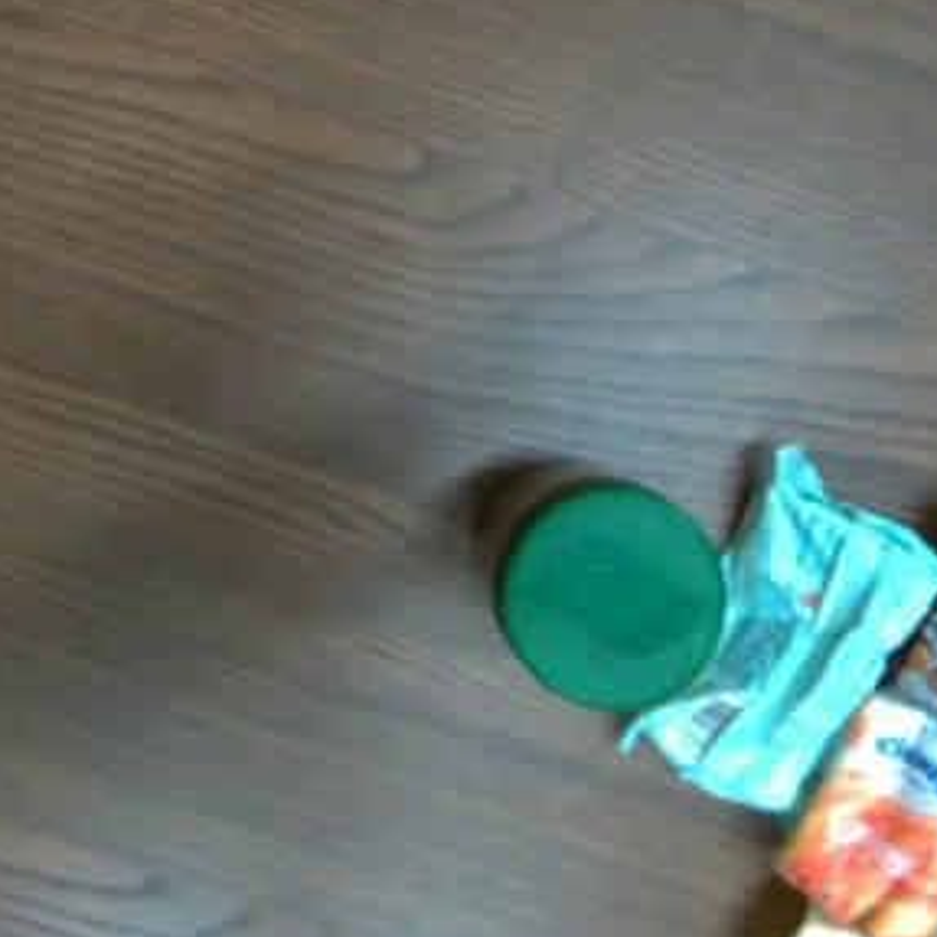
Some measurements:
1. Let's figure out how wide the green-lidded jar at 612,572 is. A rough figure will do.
0.07 m
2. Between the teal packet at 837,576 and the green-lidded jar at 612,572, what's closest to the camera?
the green-lidded jar
